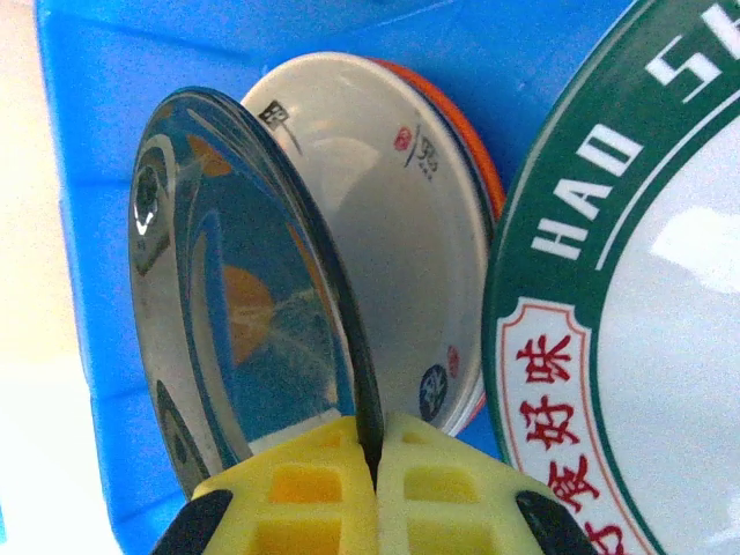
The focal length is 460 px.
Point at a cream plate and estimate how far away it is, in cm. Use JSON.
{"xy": [389, 178], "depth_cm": 15.2}
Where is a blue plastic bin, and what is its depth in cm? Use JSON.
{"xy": [502, 58], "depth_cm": 13.5}
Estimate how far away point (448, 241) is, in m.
0.131
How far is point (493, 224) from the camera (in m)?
0.120
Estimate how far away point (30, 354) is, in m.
0.523
